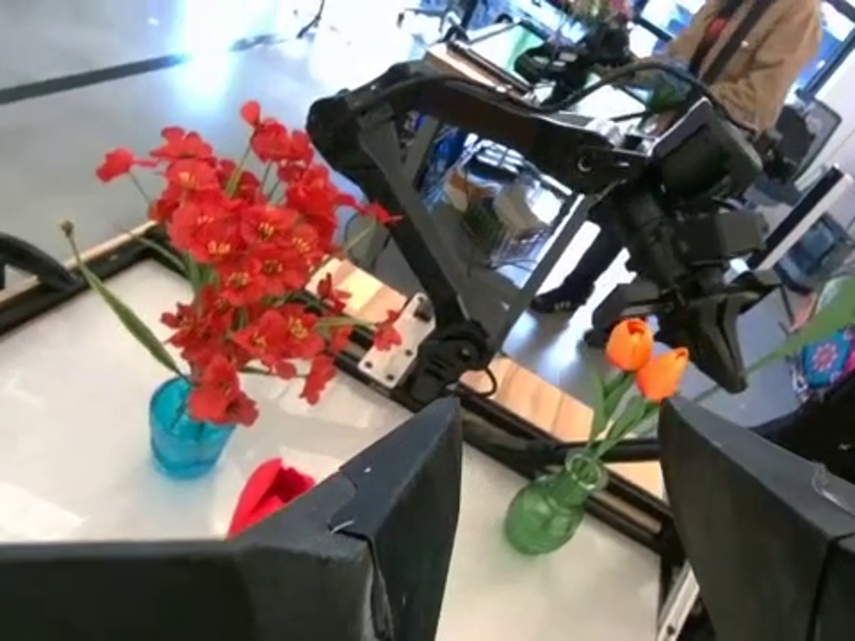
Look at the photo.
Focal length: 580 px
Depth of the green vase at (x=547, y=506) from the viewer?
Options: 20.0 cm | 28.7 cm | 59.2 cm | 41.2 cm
59.2 cm
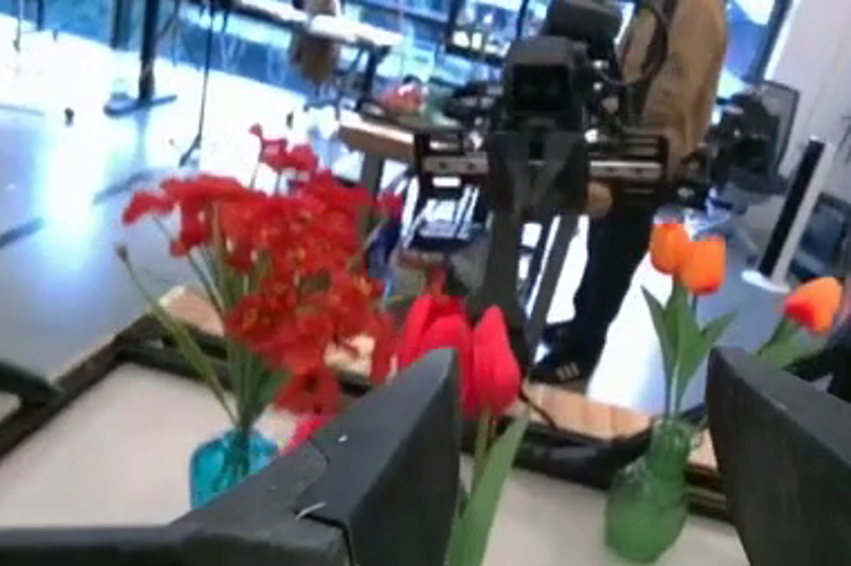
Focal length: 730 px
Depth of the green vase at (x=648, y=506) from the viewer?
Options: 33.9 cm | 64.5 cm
64.5 cm
